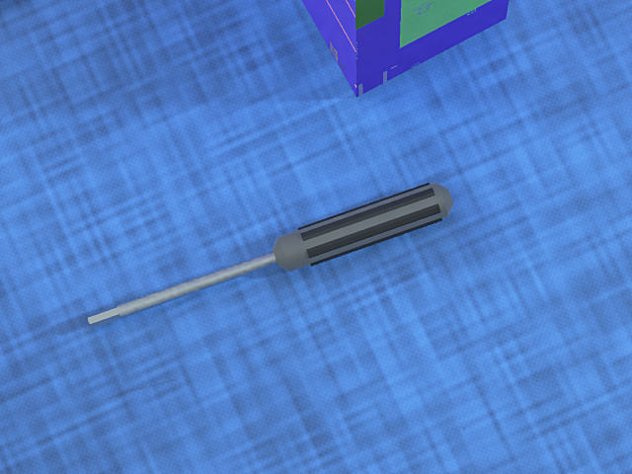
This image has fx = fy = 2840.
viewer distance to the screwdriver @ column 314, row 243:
904mm
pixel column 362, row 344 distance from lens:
908mm
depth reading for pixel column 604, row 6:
933mm
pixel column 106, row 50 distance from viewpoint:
932mm
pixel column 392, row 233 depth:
908mm
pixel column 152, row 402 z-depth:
905mm
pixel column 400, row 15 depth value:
865mm
